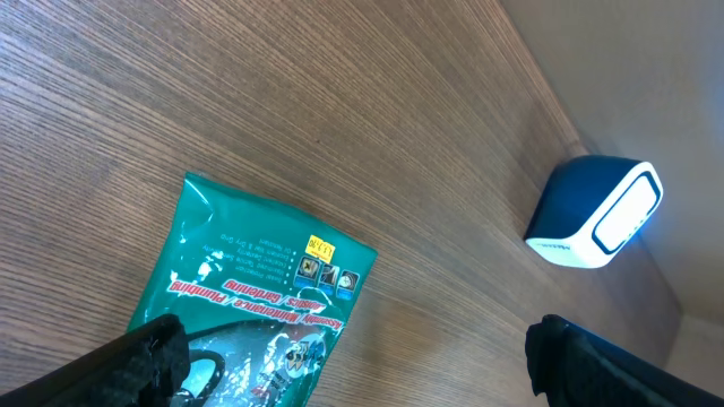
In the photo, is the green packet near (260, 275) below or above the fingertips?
Above

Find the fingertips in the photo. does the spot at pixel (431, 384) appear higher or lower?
Lower

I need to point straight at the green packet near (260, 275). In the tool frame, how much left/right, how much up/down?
Left: 6.1cm, then down: 6.2cm

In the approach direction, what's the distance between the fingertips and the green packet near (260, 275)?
~10.7cm

